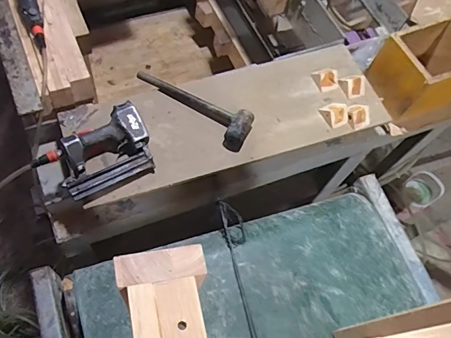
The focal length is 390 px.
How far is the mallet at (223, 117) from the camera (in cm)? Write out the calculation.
Edge pixels: (136, 76), (254, 120)
True span ≈ 32.5 cm
Span in pixels = √((254 − 136)² + (120 − 76)²) = 126 px
Distance = focal length × true span ÷ span in pixels = 390 × 32.5 ÷ 126 = 100.6 cm
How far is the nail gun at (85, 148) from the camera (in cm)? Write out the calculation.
Edge pixels: (33, 167), (140, 114)
True span ≈ 28.0 cm
Span in pixels = √((140 − 33)² + (167 − 114)²) = 119 px
Distance = focal length × true span ÷ span in pixels = 390 × 28.0 ÷ 119 = 91.8 cm
